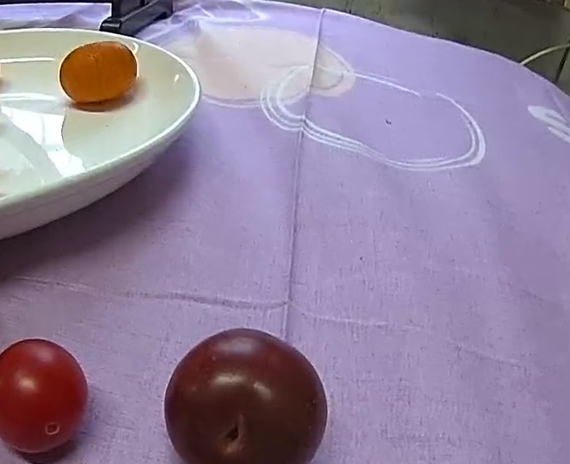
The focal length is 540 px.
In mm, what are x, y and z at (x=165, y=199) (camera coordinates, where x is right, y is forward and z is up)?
(-53, 237, 16)

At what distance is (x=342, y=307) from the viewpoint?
19.6 cm

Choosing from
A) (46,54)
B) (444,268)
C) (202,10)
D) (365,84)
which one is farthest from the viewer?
(202,10)

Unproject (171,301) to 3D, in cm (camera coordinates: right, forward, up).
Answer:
(-4.0, 18.6, -2.4)

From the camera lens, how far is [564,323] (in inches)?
8.37

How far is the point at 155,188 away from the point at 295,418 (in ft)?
0.500

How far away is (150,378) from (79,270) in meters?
0.059

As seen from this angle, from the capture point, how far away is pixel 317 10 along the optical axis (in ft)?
1.791

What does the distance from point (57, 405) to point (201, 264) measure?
0.300 ft

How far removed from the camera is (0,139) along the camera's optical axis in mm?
257

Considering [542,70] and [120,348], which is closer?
[120,348]

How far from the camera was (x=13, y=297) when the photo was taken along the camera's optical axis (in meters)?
0.175

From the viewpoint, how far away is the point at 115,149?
256mm

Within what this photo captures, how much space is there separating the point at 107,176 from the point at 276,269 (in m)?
0.073

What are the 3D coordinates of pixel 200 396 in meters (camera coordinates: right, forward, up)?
(-0.020, 0.120, -0.038)

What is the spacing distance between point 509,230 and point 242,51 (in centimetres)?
24.9

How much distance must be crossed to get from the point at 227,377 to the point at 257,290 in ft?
0.253

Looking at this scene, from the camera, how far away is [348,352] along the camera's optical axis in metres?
0.178

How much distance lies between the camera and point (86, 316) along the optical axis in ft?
0.572

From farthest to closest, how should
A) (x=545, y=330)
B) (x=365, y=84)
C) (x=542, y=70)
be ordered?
(x=542, y=70)
(x=365, y=84)
(x=545, y=330)

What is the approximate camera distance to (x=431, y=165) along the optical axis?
30.2cm

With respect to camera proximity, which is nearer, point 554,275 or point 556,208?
point 554,275

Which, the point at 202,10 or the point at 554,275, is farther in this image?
the point at 202,10
